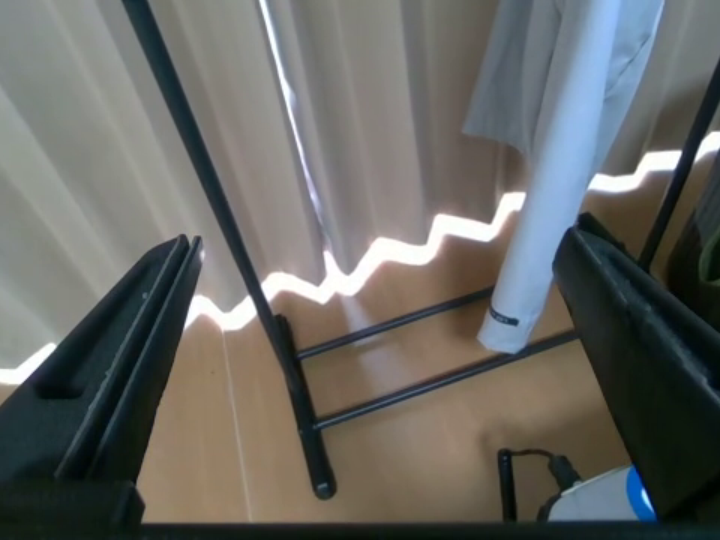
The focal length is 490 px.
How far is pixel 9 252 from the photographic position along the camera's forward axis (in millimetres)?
875

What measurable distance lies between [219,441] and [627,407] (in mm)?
933

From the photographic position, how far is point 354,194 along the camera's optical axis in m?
1.033

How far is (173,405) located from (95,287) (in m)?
0.297

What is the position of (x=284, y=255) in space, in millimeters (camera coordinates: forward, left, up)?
(1106, 173, 33)

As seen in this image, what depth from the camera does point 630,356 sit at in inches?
4.81

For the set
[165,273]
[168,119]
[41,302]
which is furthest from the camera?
[41,302]

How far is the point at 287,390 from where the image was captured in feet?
3.245

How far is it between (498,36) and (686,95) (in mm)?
538

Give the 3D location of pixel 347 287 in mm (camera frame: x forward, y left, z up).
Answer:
(1139, 31, -39)

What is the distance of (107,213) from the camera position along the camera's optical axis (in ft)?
2.876

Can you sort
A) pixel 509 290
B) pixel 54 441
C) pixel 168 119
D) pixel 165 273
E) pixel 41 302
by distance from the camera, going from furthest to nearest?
1. pixel 41 302
2. pixel 168 119
3. pixel 509 290
4. pixel 165 273
5. pixel 54 441

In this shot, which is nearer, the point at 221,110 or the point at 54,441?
the point at 54,441

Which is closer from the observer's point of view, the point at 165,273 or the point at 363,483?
the point at 165,273

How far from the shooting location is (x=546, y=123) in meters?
0.469

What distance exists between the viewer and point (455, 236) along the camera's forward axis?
3.911 feet

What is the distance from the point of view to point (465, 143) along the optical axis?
102.9 centimetres

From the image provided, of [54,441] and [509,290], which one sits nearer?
[54,441]

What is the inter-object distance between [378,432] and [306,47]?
2.219ft

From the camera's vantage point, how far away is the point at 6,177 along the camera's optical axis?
0.790 m

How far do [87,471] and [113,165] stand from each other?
2.804 ft

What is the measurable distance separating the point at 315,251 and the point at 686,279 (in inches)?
28.72

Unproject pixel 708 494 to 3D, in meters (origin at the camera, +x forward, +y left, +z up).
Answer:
(0.098, -0.068, -0.044)
